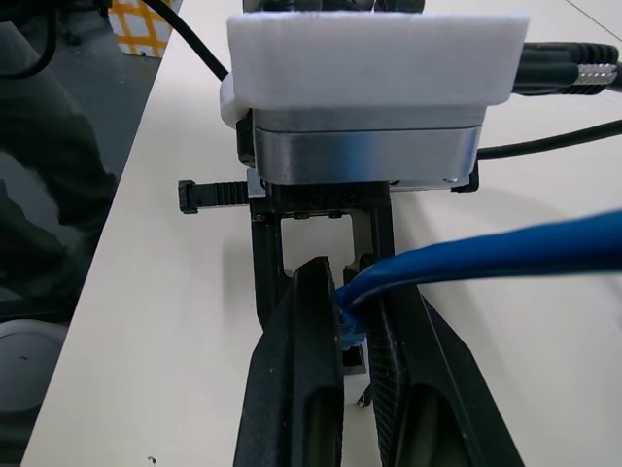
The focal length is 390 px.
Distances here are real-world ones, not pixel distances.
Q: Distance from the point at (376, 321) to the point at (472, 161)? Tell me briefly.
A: Approximately 0.040 meters.
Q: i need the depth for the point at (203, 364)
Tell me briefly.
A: 0.155 meters from the camera.
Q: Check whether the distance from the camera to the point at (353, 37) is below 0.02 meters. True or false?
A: False
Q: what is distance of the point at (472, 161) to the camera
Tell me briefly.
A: About 0.082 meters from the camera.
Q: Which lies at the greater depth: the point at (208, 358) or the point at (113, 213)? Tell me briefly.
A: Probably the point at (113, 213).
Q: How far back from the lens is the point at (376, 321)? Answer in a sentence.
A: Its depth is about 0.075 meters.
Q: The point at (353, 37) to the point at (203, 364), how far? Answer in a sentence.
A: It's about 0.137 meters.
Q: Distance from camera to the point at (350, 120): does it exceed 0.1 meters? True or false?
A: False
